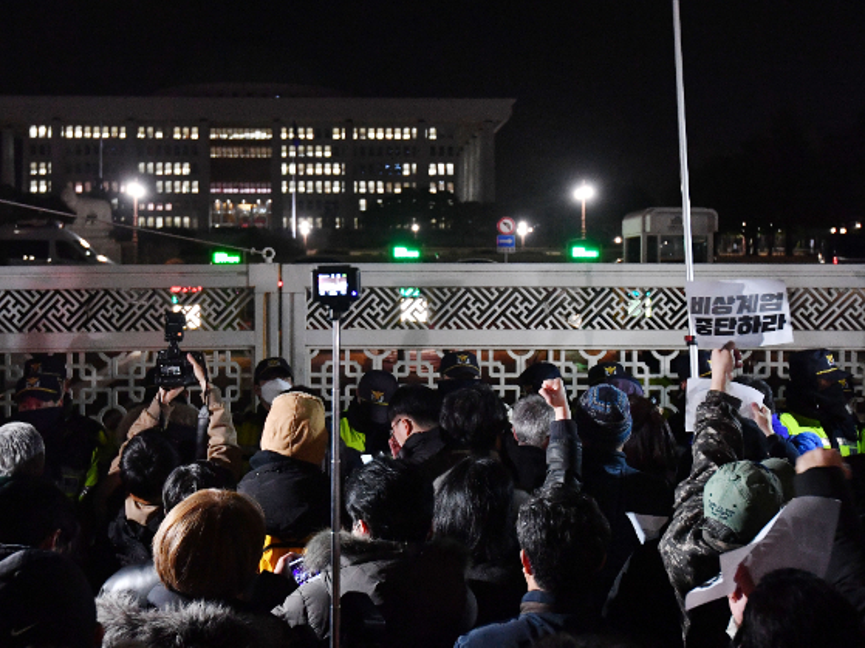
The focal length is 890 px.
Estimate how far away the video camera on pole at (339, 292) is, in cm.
379.5
